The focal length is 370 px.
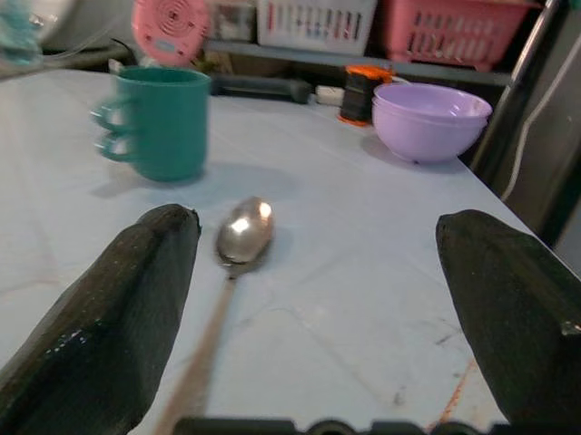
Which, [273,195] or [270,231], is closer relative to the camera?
[270,231]

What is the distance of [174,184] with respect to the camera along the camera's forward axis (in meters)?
0.336

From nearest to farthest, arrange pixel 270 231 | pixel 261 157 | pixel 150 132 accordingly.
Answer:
pixel 270 231 → pixel 150 132 → pixel 261 157

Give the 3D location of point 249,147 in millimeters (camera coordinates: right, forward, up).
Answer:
(-50, 441, 79)

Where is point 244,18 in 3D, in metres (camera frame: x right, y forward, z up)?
(-0.089, 0.700, 0.374)

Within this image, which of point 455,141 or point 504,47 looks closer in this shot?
point 455,141

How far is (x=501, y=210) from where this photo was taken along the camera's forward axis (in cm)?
37.2

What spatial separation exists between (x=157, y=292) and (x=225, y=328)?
0.132 metres

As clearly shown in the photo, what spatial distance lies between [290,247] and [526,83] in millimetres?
682

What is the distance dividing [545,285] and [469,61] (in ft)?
2.518

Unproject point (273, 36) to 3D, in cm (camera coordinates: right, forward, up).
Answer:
(-3.3, 68.9, 33.3)

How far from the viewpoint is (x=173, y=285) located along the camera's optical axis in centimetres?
8.1

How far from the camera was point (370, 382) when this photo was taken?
6.92 inches

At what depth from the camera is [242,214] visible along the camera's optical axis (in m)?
0.260

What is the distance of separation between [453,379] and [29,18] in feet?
2.947

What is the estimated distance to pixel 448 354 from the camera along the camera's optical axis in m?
0.196

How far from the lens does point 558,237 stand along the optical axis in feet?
2.124

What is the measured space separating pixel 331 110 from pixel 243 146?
263 millimetres

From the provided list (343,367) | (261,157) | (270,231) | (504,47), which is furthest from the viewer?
(504,47)

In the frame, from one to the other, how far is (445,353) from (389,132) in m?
0.309

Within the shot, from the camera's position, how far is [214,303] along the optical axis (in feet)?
0.692

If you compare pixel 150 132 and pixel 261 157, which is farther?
pixel 261 157

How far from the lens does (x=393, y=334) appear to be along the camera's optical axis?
0.204 meters
